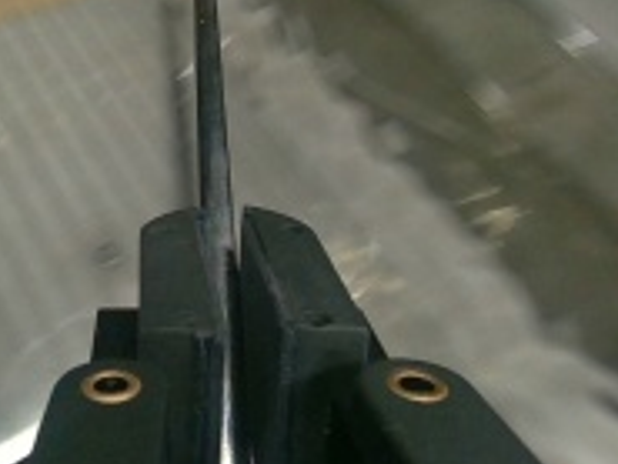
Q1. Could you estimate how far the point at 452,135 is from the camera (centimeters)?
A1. around 27.4 cm

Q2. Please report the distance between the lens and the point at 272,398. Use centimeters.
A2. around 8.1 cm

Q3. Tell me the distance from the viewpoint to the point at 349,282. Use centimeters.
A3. around 22.8 cm

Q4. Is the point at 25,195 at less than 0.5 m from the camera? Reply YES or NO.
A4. YES

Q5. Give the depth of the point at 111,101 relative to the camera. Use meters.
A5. around 0.242 m

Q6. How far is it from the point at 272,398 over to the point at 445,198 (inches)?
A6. around 7.3 in

